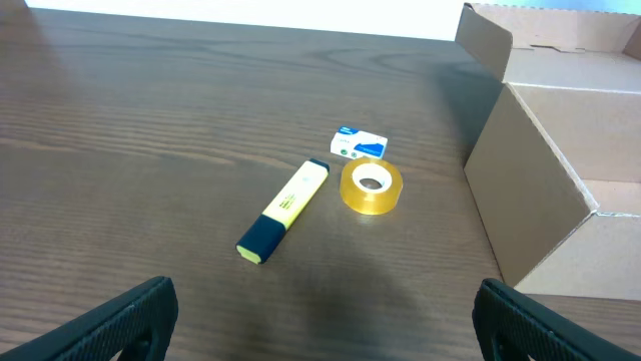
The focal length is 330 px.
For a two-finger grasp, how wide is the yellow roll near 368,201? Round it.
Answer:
5 centimetres.
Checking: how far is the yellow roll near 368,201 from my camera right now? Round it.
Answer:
28 centimetres.
